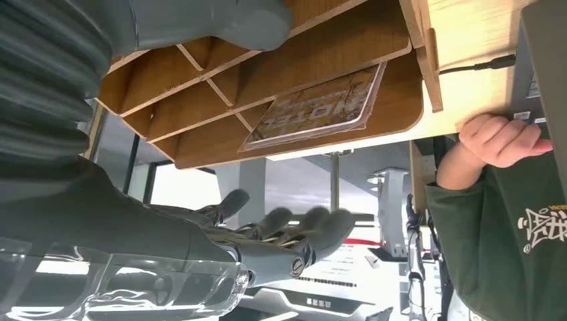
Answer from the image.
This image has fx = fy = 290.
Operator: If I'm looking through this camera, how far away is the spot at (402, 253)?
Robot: 2.127 m
